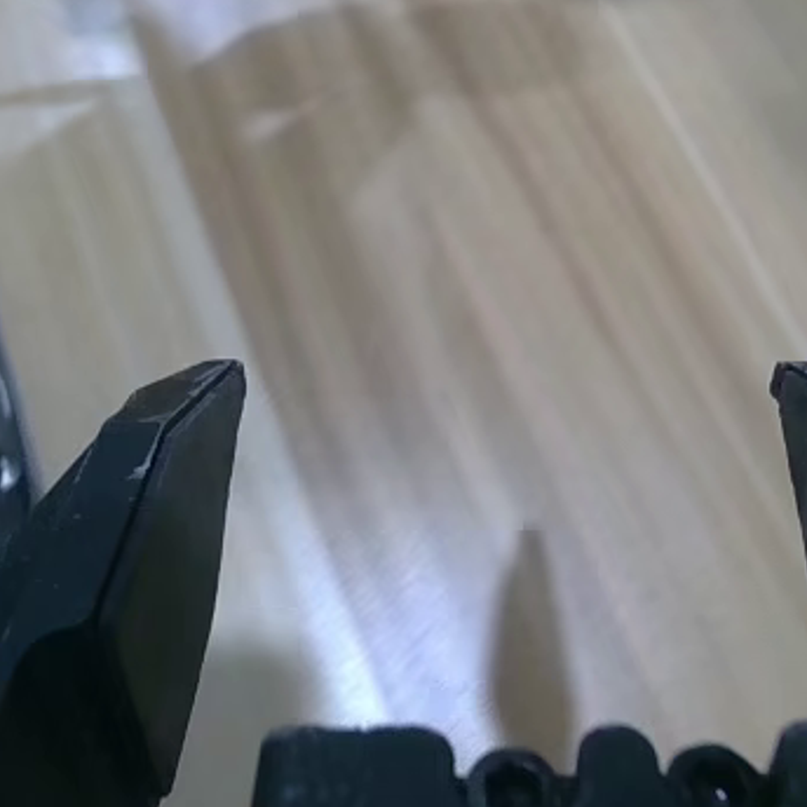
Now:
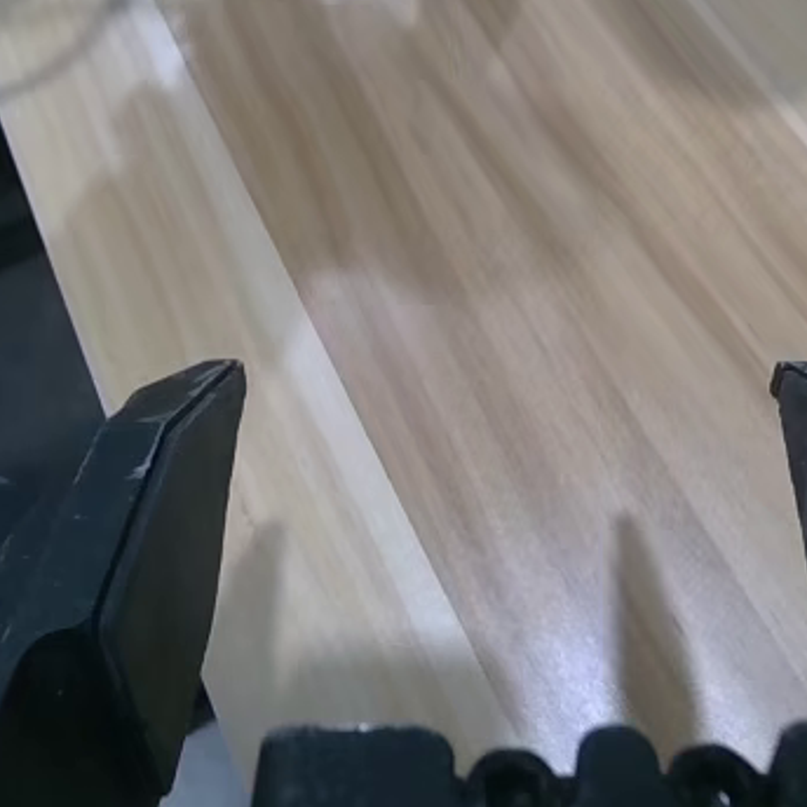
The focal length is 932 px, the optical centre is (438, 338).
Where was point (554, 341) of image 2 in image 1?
[375, 155]
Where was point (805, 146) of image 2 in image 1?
[616, 33]
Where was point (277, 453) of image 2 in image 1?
[111, 212]
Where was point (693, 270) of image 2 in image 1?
[504, 116]
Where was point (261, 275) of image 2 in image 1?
[117, 61]
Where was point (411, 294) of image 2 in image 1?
[254, 98]
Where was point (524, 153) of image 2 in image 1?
out of view
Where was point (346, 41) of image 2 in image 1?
out of view
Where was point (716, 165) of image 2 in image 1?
[539, 36]
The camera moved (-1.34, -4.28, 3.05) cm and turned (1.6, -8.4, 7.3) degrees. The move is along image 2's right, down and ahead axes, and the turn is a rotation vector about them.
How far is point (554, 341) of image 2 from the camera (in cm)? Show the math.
Same point in image 1: (375, 155)
Lens distortion: small
Corrected for the turn = (375, 155) rotated by (-1.6, 8.4, -7.3) degrees = (490, 183)
Shift in y = 183 - 341 = -158 px
Pixels from centre = 183 - 338 = -155 px
Depth = (focal length * move down - pixels from centre * move ahead) / shift = (932 * (-4.28) - (-155) * 3.05) / (-158) = (-3988.96 - (-472.75)) / (-158) = -3516.21 / (-158) = 22.3 cm
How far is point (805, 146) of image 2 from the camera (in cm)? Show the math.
Same point in image 1: (616, 33)
Lens distortion: small
Corrected for the turn = (616, 33) rotated by (-1.6, 8.4, -7.3) degrees = (720, 21)
Shift in y = 21 - 146 = -125 px
Pixels from centre = 21 - 338 = -317 px
Depth = (focal length * move down - pixels from centre * move ahead) / shift = (932 * (-4.28) - (-317) * 3.05) / (-125) = (-3988.96 - (-966.85)) / (-125) = -3022.11 / (-125) = 24.2 cm
